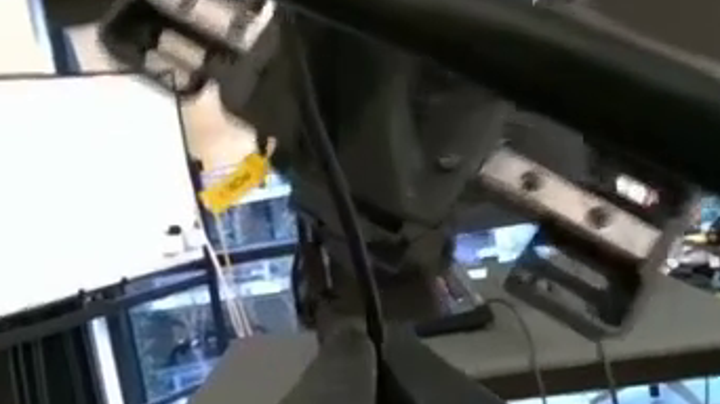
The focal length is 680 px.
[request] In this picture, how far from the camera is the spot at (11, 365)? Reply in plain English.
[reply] Close to 2.46 m.
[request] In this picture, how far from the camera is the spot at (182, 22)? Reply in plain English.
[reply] Close to 0.21 m.
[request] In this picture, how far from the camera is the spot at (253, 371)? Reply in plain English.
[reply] Close to 1.15 m.
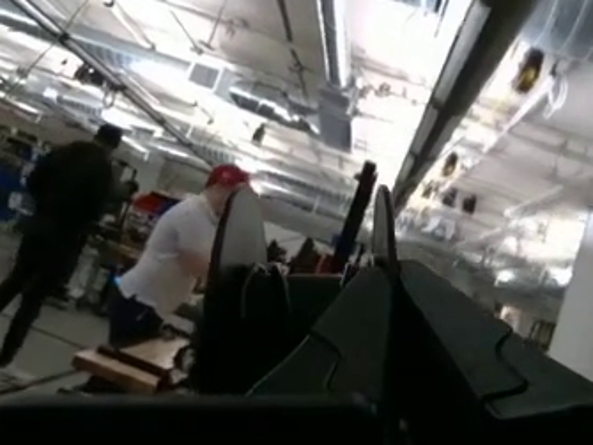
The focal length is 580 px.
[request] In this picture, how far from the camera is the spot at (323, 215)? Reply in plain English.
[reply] Close to 5.68 m.
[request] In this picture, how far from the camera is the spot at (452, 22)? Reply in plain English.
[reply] Close to 2.58 m.
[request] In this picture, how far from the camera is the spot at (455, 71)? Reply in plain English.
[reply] Close to 2.48 m.
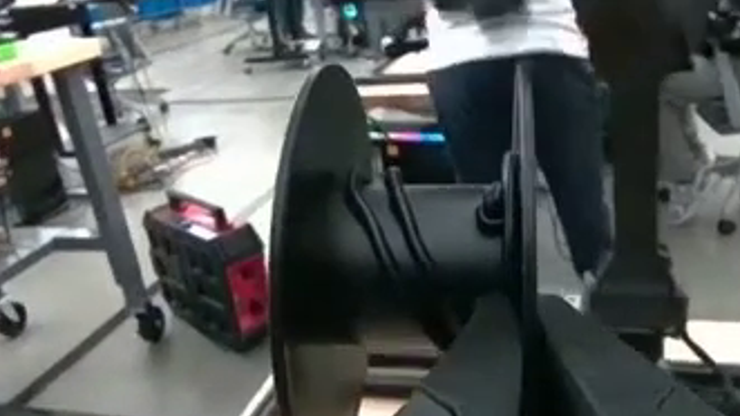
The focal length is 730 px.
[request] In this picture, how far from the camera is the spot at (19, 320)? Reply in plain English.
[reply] Close to 2.69 m.
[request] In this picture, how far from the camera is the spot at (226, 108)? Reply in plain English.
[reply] Close to 5.32 m.
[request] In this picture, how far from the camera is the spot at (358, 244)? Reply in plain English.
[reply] Close to 0.14 m.
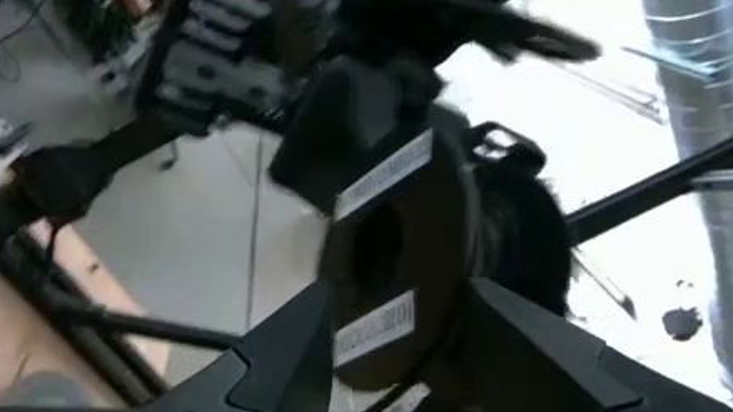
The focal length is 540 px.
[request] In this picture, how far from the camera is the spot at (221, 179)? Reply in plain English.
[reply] Close to 4.26 m.
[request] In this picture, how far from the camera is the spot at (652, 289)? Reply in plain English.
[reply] Close to 4.09 m.
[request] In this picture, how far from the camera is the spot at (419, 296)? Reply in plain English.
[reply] Close to 0.12 m.
